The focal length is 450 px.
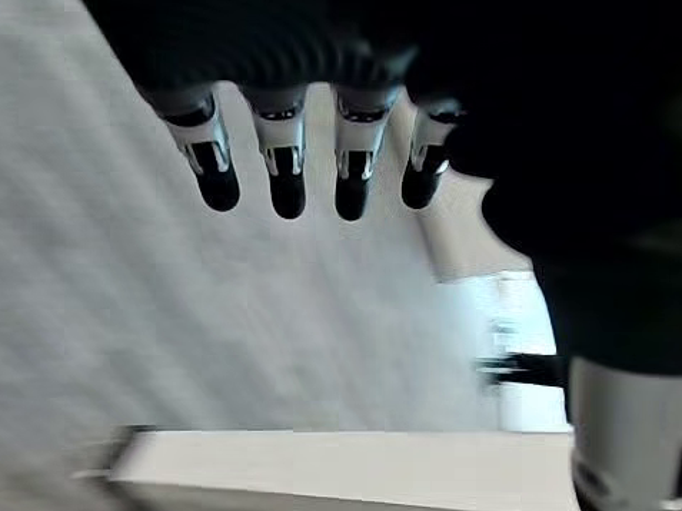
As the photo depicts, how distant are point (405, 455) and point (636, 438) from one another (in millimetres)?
527

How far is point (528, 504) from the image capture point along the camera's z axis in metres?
0.43

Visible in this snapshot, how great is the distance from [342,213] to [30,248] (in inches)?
27.06

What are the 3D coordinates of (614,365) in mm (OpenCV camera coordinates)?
(46, 18, 72)

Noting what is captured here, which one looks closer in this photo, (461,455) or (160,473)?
(461,455)

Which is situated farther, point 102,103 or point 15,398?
point 102,103

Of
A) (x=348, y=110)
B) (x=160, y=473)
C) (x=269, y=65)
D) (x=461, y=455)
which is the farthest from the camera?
(x=160, y=473)

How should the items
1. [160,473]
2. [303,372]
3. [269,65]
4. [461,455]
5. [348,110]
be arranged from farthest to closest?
[303,372], [160,473], [461,455], [348,110], [269,65]

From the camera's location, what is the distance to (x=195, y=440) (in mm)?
760

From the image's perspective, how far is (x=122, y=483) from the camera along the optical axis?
706 millimetres

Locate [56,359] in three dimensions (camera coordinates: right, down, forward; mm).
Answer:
(-432, 160, 676)

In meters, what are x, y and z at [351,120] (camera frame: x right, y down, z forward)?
(0.003, -0.038, 0.134)

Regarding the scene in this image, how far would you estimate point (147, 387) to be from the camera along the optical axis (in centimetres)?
78.7

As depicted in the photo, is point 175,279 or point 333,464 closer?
point 333,464

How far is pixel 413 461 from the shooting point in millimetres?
537

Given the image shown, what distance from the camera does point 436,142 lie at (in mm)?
166

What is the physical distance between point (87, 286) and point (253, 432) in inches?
14.36

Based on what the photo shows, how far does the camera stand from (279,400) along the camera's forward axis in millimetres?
1048

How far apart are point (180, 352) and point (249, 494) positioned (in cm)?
33.7

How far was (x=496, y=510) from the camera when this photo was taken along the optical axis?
436 millimetres

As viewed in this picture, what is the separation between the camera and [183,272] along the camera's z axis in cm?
91.1

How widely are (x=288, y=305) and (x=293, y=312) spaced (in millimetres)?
31
